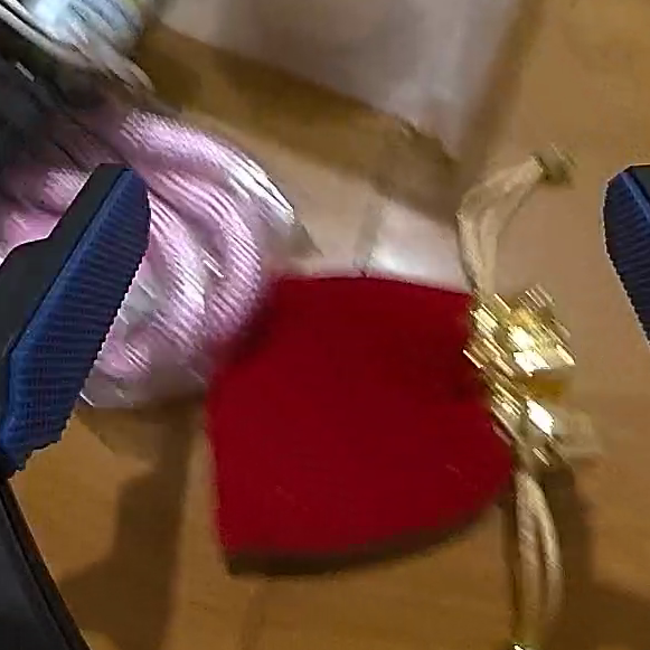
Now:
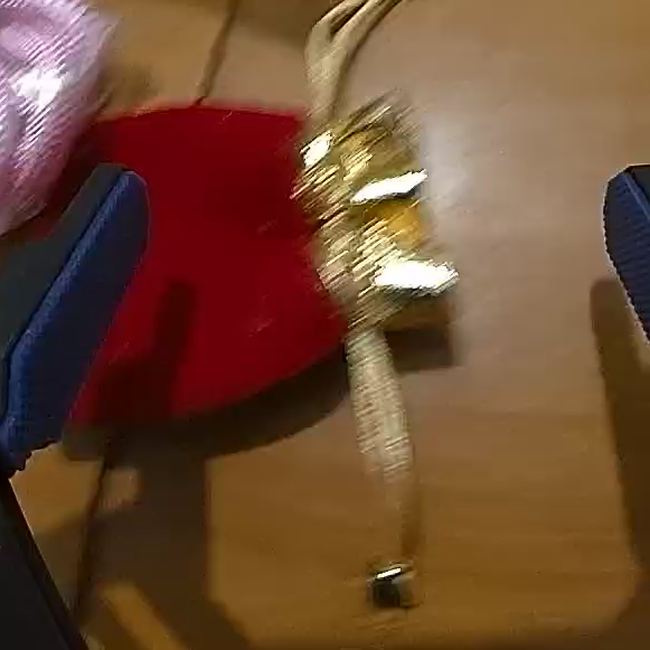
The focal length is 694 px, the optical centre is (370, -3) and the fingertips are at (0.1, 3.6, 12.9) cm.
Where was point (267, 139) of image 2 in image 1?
[445, 313]
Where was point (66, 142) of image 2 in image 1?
[255, 307]
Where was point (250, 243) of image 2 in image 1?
[425, 401]
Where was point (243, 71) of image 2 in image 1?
[396, 240]
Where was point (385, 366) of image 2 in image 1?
[541, 501]
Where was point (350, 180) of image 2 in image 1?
[516, 352]
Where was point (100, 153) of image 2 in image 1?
[275, 312]
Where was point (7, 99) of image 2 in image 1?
[192, 258]
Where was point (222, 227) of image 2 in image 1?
[406, 389]
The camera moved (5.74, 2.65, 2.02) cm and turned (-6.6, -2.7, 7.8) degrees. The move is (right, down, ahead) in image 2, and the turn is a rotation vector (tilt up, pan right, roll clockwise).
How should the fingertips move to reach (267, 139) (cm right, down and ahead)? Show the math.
Same point in image 1: (445, 313)
Lens distortion: significant, but it mostly cancels in the depth
Corrected for the turn = (445, 313) rotated by (6.6, 2.7, -7.8) degrees = (510, 208)
Parallax in x = 510 - 267 = 243 px
Pixels from centre = 510 - 370 = 140 px
Depth = (focal length × move right - pixels from centre × move ahead) / parallax = (694 × 5.74 - 140 × 2.02) / 243 = (3983.56 - 282.8) / 243 = 3700.76 / 243 = 15.2 cm
Right of the camera = (x - centre x) × depth / focal length = (267 - 370) × 15.2 / 694 = -2.3 cm
Down from the camera = (y - centre y) × depth / focal length = (139 - (-3)) × 15.2 / 694 = 3.1 cm
Offset = (right, down, depth) - fingertips = (-2.3, 3.1, 15.2) - (0.1, 3.6, 12.9) = (-2.4, -0.5, 2.3) cm
Between the fingers? no
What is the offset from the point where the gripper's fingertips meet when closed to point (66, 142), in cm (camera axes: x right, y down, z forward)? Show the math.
Same point in image 1: (255, 307)
Lens distortion: too large to triangulate
Depth ≈ 14.3 cm
Right of the camera ≈ -6.8 cm
Down from the camera ≈ 3.3 cm
Offset = (right, down, depth) - fingertips = (-6.8, 3.3, 14.3) - (0.1, 3.6, 12.9) = (-6.9, -0.3, 1.4) cm
Between the fingers? no
